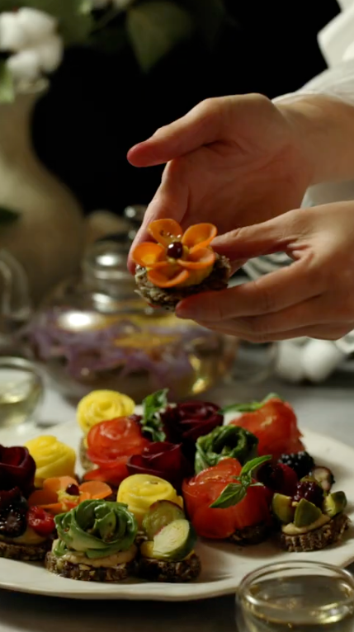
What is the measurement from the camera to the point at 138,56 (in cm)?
172

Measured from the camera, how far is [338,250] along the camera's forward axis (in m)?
0.96

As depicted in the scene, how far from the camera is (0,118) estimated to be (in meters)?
1.66

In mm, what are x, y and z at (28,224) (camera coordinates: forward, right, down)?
(1655, -198, -123)

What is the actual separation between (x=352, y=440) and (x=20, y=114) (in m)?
0.65

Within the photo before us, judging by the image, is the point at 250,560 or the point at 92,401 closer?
the point at 250,560

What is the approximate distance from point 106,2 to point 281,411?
2.43 ft

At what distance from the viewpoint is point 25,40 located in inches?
62.2

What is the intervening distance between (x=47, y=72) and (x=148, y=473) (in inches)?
28.7

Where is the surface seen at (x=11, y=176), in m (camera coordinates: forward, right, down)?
(1.67, -0.22, -0.19)

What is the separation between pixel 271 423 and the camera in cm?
114

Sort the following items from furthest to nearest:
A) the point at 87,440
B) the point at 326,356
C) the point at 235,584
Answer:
1. the point at 326,356
2. the point at 87,440
3. the point at 235,584

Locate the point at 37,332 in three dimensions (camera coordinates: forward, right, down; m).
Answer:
(1.50, -0.17, 0.02)

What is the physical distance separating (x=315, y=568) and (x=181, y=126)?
434 millimetres

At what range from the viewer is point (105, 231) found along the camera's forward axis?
1720 mm

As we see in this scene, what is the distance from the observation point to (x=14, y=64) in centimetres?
157

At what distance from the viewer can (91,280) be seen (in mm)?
1513

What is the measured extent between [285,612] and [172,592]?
4.4 inches

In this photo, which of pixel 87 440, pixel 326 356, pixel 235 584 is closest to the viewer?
pixel 235 584

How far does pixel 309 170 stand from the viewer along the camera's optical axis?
49.6 inches

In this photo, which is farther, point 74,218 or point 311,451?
point 74,218

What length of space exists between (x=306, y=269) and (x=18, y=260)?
78 cm

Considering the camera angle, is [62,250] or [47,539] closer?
[47,539]
